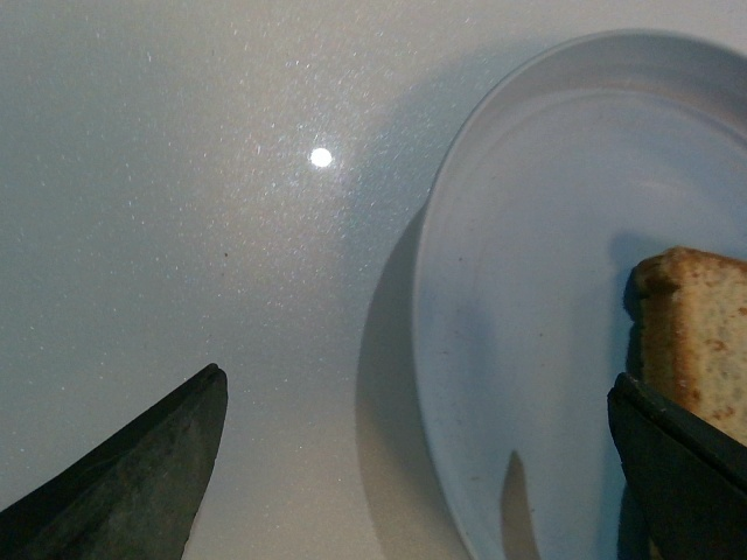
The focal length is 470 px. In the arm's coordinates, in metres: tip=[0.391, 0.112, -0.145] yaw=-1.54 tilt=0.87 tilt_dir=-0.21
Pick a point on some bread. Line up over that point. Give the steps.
Bread: pixel (700, 338)
Spot straight below the gripper: (365, 396)
Offset right in the image: about 0.090 m
Offset up in the image: about 0.016 m
Image right, in the arm's axes = (cos(yaw), sin(yaw)) = (cos(-1.54), sin(-1.54)) = (0.031, -1.000)
Image up, in the arm's axes = (-sin(yaw), cos(yaw)) = (1.000, 0.031)
Move = offset right * image right + offset up * image up = 0.090 * (0.031, -1.000) + 0.016 * (1.000, 0.031) = (0.019, -0.090) m
Target = tip + move = (0.391, 0.112) + (0.019, -0.090) = (0.410, 0.022) m
Distance to move = sqrt(0.019^2 + (-0.090)^2) = 0.092 m
Lined up already (within 0.02 m)? 0.092 >= 0.02, so no
